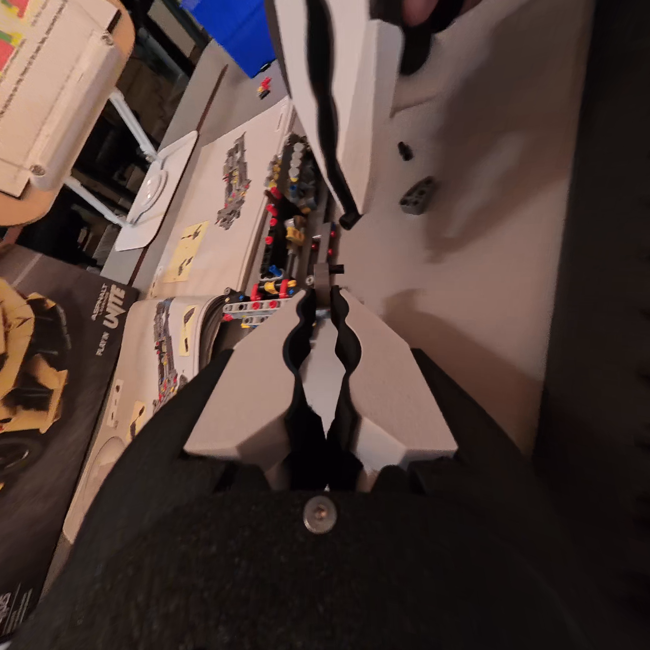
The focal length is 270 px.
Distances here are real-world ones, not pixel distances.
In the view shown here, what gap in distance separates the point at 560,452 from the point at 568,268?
0.249ft

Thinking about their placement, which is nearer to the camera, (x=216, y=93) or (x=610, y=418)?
(x=610, y=418)

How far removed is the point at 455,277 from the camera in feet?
0.507

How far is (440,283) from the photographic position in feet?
0.519

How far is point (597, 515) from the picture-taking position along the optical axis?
8.7 cm

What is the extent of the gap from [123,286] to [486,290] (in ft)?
1.412

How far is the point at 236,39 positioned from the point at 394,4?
1.348 ft

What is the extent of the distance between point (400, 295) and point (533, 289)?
0.216ft

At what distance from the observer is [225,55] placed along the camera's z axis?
518 millimetres

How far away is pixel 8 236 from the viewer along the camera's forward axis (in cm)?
114.3

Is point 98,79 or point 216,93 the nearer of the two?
point 98,79

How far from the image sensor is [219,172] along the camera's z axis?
0.362m

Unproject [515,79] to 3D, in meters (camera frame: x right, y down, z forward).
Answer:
(0.120, -0.155, 0.172)

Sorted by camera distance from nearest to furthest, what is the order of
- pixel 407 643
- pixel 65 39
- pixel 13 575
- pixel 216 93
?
pixel 407 643 < pixel 13 575 < pixel 65 39 < pixel 216 93

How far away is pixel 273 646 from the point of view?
0.120ft

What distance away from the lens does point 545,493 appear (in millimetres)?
99

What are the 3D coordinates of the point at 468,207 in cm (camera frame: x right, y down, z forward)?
(8.6, -7.1, 16.3)

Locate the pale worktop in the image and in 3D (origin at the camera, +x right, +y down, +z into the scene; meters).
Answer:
[457,280], at (0.075, -0.025, 0.153)
